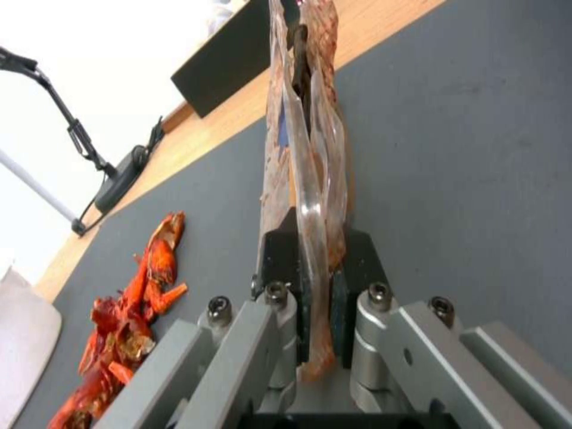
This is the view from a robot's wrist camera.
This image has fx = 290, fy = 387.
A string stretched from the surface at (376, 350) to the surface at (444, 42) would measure 21.6 cm.
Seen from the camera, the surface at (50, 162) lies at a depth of 99.0 cm.
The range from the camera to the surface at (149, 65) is 60.7 cm.
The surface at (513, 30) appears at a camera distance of 19.0 cm.
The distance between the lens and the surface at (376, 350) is 8.7 cm.
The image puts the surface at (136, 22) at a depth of 55.4 cm.
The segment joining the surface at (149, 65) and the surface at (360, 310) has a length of 65.9 cm.
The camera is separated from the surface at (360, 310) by 8.8 cm.
